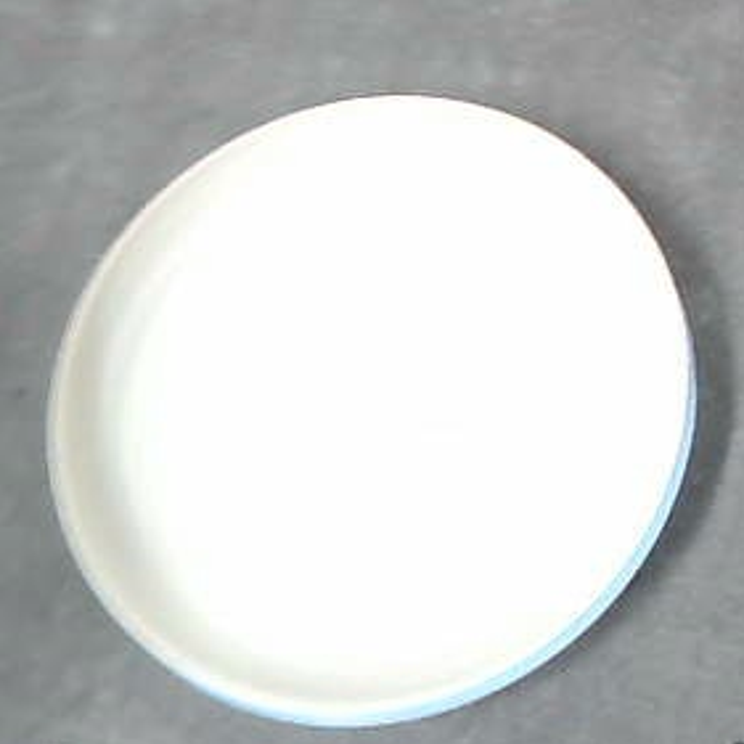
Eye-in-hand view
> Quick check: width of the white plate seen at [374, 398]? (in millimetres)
Around 206 millimetres across.
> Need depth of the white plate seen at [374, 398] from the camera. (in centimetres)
It's about 39.7 centimetres away.
